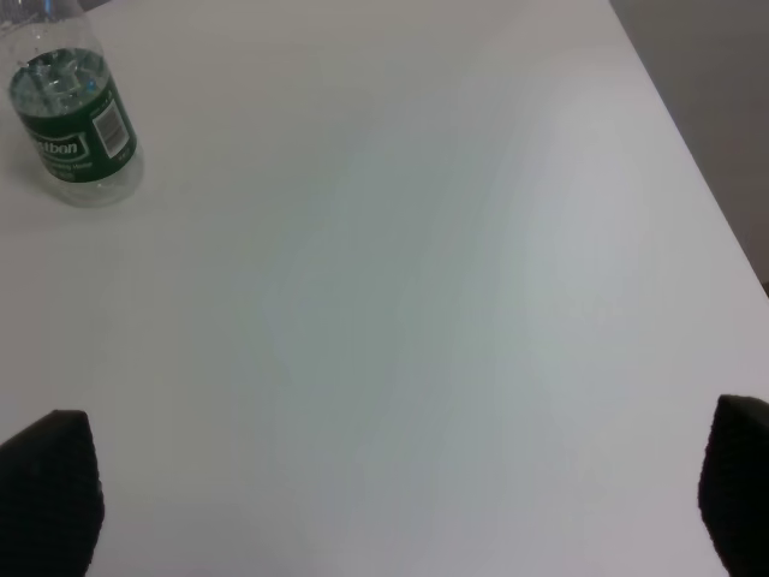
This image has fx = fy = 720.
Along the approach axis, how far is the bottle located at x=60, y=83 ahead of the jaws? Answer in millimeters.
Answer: About 312 millimeters along the axis.
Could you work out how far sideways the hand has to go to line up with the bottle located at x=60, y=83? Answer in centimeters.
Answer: 17.7 centimeters left, roughly.
